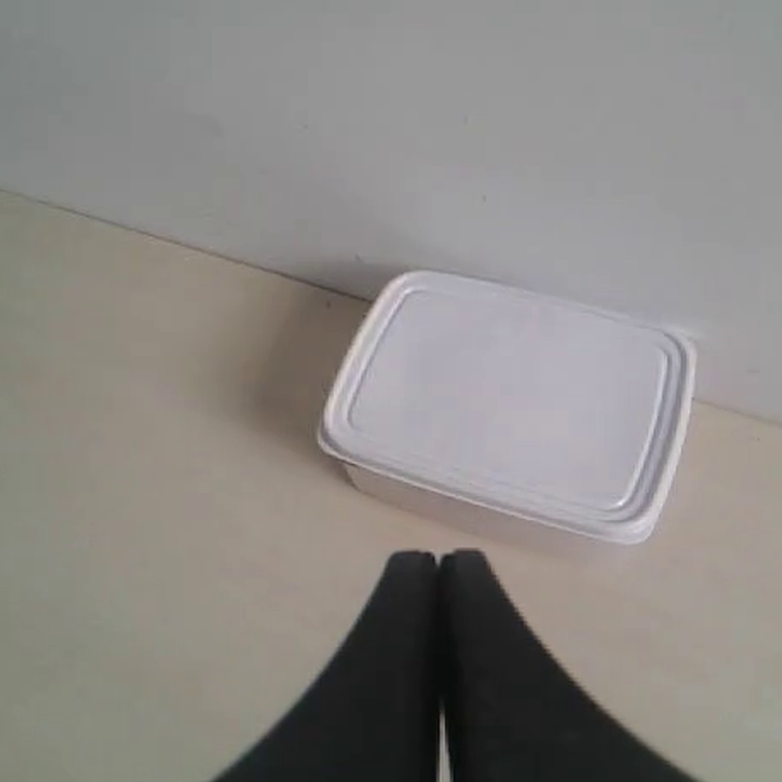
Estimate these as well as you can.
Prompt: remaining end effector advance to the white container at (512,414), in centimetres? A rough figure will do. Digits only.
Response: 31

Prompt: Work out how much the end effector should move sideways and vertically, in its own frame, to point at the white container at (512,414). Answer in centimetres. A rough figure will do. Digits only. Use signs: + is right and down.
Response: [5, 10]

